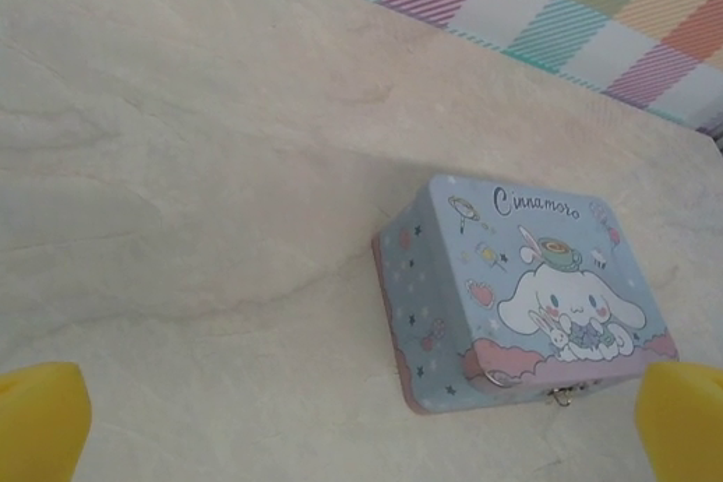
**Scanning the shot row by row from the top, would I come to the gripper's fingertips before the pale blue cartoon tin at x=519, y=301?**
no

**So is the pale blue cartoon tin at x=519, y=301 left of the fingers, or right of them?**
right

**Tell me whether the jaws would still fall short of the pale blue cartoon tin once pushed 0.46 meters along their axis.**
no

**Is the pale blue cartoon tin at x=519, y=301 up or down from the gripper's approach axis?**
down

